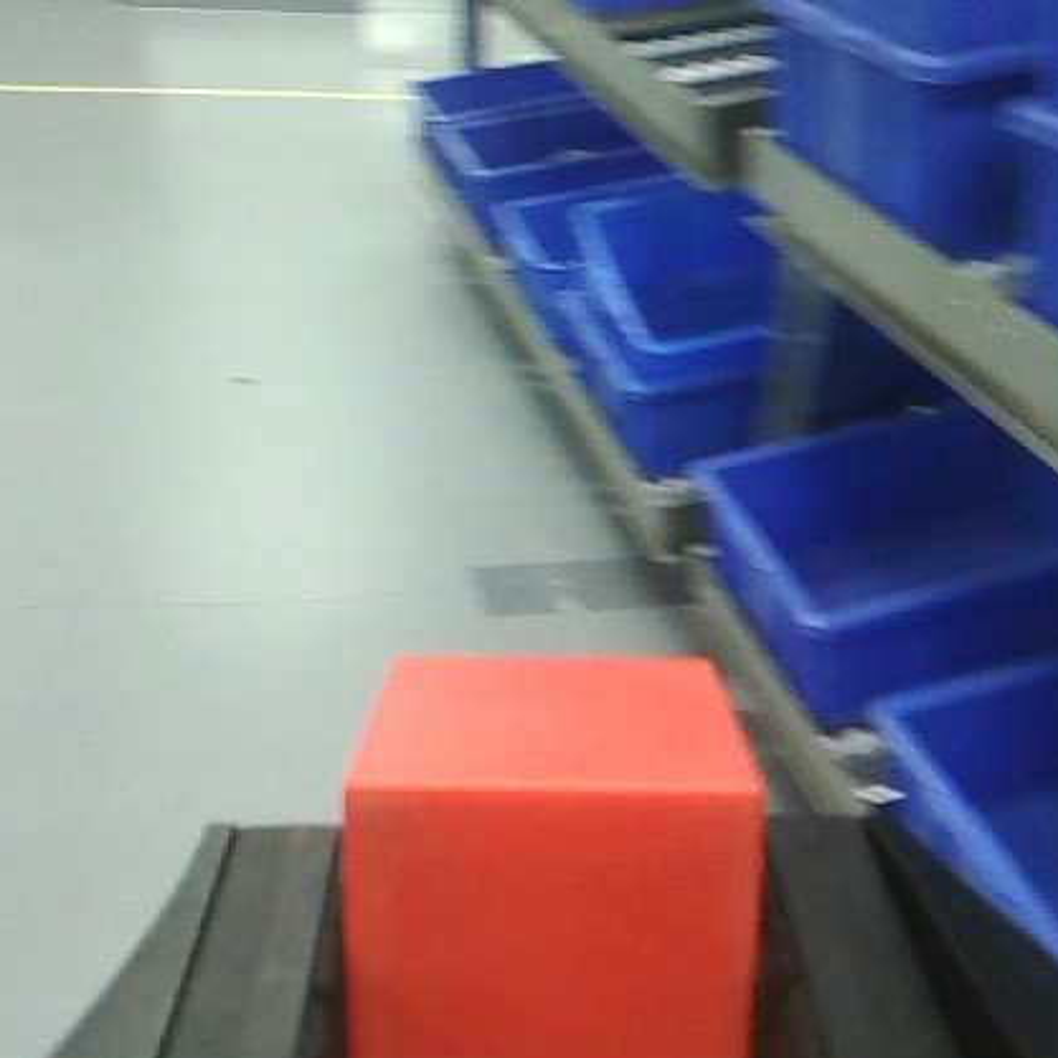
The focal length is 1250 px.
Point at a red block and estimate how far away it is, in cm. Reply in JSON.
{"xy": [554, 830], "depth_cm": 10.6}
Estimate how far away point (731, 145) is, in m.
1.534
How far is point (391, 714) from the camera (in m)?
0.118
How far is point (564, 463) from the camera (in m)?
2.229
